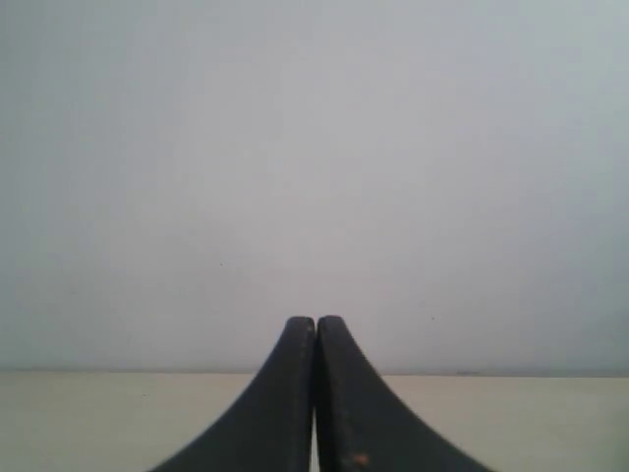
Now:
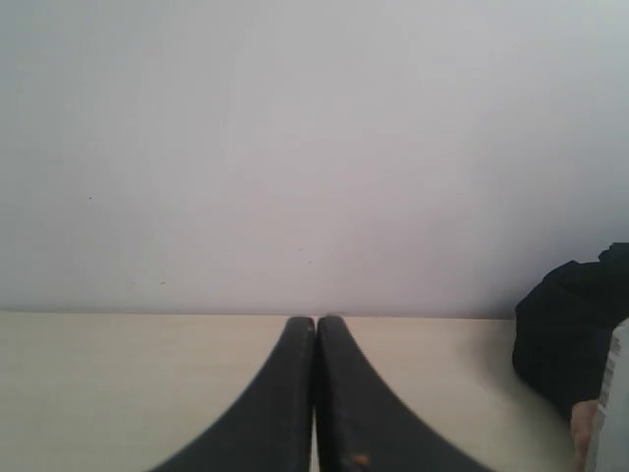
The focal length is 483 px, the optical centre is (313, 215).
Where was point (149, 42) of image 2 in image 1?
[274, 120]
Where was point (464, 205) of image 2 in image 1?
[610, 251]
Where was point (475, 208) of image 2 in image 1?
[624, 254]
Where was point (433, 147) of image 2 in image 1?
[567, 190]
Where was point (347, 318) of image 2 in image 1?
[483, 378]
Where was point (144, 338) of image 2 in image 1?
hidden
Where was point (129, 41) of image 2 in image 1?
[257, 121]
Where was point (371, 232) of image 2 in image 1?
[503, 285]
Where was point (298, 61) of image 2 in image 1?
[412, 119]
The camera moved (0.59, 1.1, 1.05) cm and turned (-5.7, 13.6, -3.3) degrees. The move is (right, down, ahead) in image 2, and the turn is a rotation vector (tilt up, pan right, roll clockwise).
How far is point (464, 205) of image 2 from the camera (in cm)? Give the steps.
Same point in image 1: (610, 251)
Lens distortion: small
Without the rotation = (610, 251) rotated by (5.7, -13.6, 3.3) degrees = (468, 214)
Disparity in y = 214 - 205 = 9 px, too small to triangulate
Depth by eye ≈ 66.0 cm
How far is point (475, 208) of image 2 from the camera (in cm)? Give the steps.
Same point in image 1: (624, 254)
Lens distortion: small
Without the rotation = (624, 254) rotated by (5.7, -13.6, 3.3) degrees = (479, 217)
Disparity in y = 217 - 208 = 9 px, too small to triangulate
Depth by eye ≈ 66.3 cm
